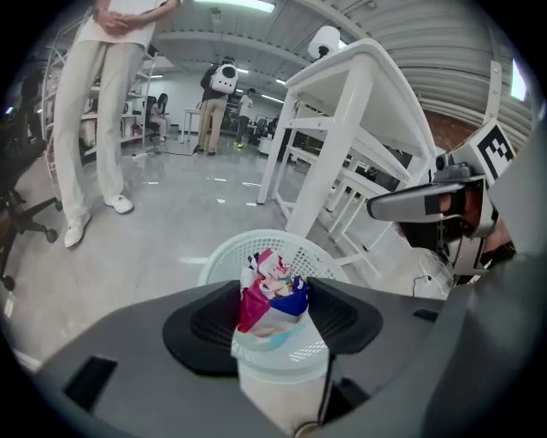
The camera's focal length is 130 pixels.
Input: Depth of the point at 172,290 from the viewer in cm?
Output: 31.5
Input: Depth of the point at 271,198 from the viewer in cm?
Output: 106.6
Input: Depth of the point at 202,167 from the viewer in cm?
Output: 127.6
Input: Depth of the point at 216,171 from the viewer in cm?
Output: 126.4
